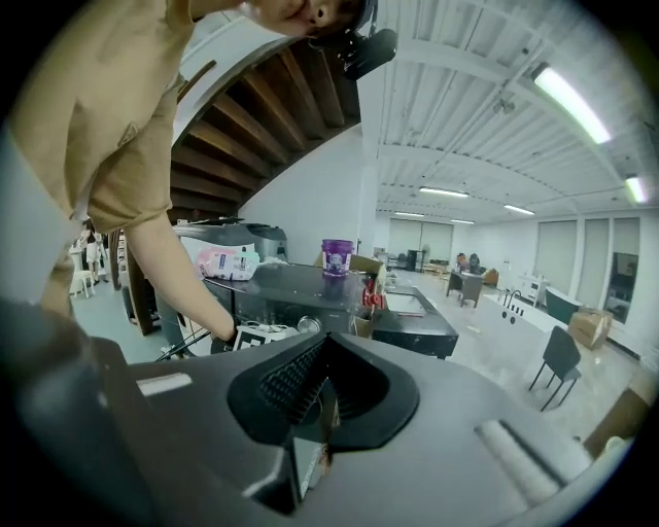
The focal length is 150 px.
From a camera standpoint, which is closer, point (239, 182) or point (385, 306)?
point (385, 306)

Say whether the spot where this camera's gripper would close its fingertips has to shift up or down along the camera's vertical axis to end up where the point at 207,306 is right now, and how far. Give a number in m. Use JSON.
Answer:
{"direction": "down", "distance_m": 0.037}

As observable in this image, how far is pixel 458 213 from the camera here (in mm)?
3871

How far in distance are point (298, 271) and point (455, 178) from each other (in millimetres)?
3848

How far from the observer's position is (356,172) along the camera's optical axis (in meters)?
1.694

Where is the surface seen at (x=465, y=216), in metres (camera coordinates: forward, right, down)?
(3.796, 4.118, -1.246)

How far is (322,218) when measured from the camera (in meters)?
1.803

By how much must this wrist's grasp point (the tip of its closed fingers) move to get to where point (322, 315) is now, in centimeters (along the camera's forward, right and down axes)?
(30.1, -1.5, 10.5)

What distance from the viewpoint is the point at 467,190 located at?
2888 millimetres

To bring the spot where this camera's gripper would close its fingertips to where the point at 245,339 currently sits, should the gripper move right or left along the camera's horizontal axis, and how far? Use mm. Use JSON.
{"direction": "left", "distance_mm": 141}

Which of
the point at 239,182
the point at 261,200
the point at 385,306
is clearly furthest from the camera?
the point at 261,200

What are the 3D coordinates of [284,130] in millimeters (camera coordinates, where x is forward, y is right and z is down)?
(1244, -455, -1251)

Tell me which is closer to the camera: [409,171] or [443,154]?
[443,154]

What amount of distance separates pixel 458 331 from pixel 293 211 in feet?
10.194

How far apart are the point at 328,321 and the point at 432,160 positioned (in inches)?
112.54

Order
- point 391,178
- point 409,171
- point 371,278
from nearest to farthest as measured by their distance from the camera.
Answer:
point 371,278 → point 409,171 → point 391,178

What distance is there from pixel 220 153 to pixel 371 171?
74.20 inches

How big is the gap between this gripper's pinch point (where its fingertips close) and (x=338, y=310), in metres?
0.313

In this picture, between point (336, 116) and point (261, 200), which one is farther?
point (261, 200)

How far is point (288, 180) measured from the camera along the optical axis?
5.919 ft

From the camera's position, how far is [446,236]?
4485 millimetres

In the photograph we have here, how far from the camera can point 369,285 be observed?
48.23 inches

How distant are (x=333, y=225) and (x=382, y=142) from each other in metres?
1.651

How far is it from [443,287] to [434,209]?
244.3 centimetres

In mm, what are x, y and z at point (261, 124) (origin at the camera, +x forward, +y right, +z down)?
(1114, -653, -1248)

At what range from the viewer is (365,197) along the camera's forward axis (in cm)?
193.6

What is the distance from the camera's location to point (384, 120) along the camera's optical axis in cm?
155.6
